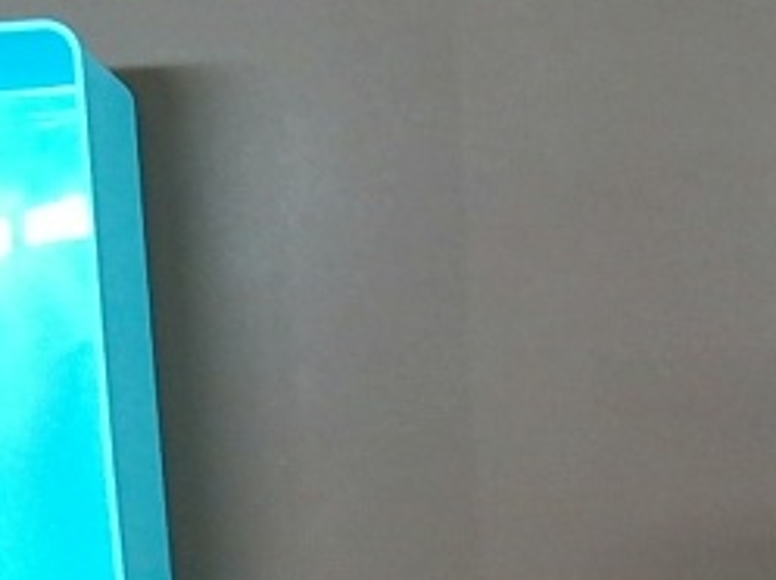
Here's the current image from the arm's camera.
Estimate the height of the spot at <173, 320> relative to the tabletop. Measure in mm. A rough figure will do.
0

